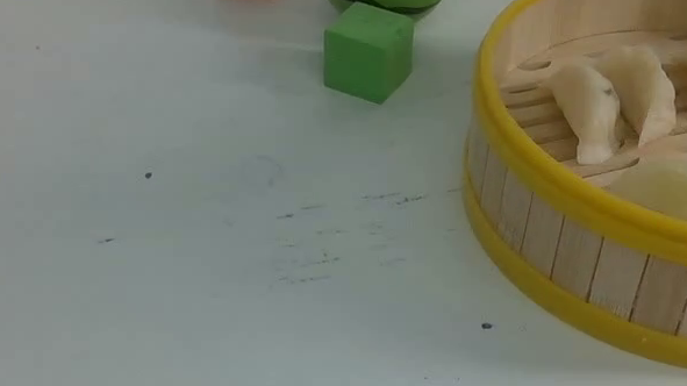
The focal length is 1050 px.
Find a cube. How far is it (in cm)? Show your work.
Pixel: (371, 34)
Opposite edges: (353, 96), (381, 8)
Size in pixels = sqrt((381 - 353)^2 + (96 - 8)^2) = 92 px
Physical size ≈ 4.7 cm
Depth = focal length * physical size / size in pixels = 1050 * 4.7 / 92 = 53.6 cm
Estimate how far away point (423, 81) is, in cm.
55.9
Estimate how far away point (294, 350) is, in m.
0.414
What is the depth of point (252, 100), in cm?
54.0
